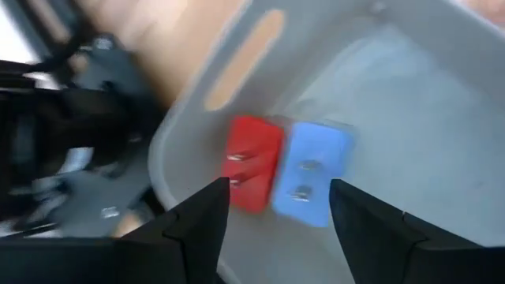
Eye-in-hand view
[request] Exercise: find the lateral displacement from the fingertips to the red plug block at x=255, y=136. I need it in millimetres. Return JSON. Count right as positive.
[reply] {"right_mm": -10}
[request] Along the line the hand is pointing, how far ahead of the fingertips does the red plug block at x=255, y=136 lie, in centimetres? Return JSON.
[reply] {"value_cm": 3.3}
